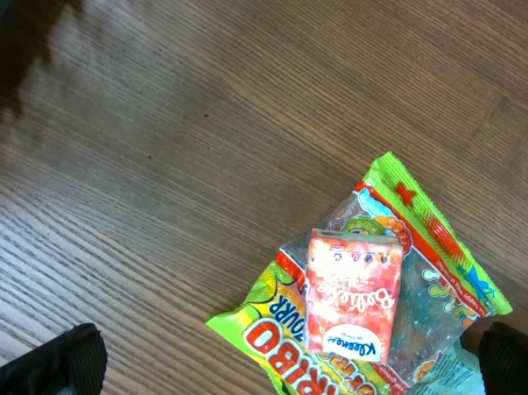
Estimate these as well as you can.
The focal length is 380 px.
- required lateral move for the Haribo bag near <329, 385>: right
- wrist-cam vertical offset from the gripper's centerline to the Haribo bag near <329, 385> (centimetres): 14.1 down
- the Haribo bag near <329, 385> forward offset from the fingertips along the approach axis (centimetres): 10.2
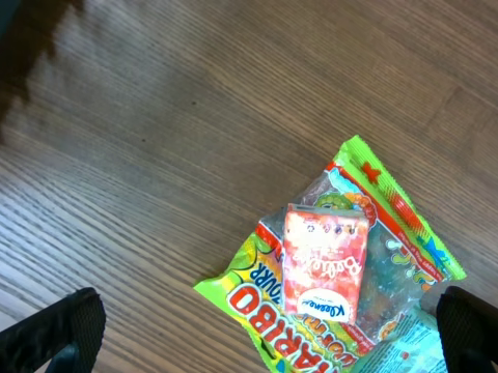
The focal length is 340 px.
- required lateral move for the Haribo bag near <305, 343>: right
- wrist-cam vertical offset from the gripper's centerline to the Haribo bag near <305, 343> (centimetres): 14.2 down
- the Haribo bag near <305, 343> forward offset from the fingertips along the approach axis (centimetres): 10.2
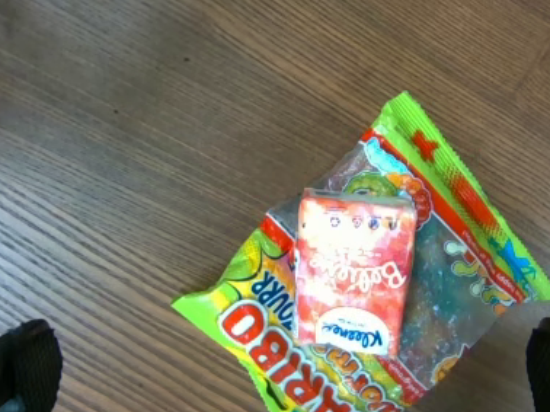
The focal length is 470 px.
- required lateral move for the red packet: right
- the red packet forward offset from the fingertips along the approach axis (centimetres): 10.6
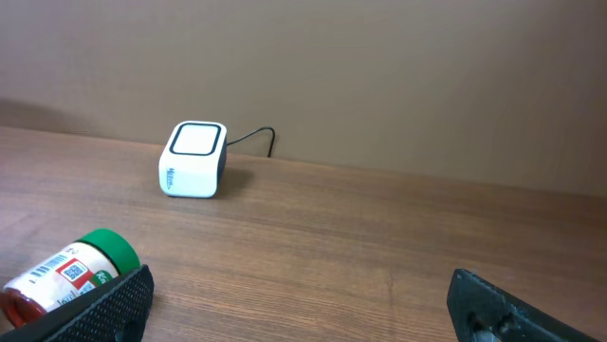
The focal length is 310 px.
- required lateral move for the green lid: left
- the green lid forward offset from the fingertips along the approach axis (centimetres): 16.0
